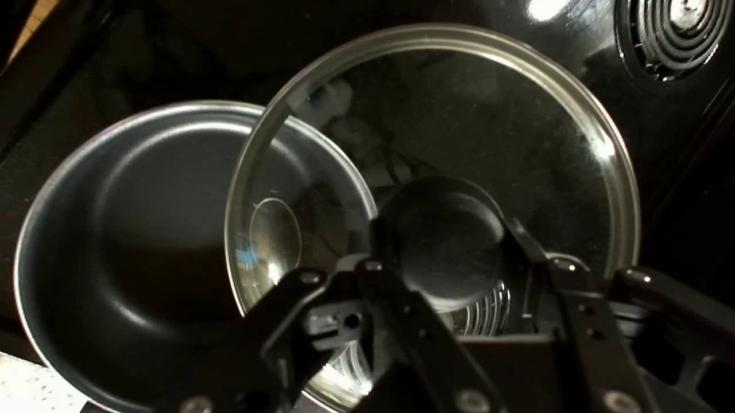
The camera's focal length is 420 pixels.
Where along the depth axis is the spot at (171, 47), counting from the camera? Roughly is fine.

Around 29 centimeters.

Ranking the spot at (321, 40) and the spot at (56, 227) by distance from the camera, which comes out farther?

The spot at (321, 40).

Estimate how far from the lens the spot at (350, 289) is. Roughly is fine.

Around 12 centimeters.

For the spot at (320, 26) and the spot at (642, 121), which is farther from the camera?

The spot at (642, 121).

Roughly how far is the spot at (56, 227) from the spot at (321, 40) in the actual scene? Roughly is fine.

Around 22 centimeters.

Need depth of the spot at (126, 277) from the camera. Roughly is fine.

Around 29 centimeters.

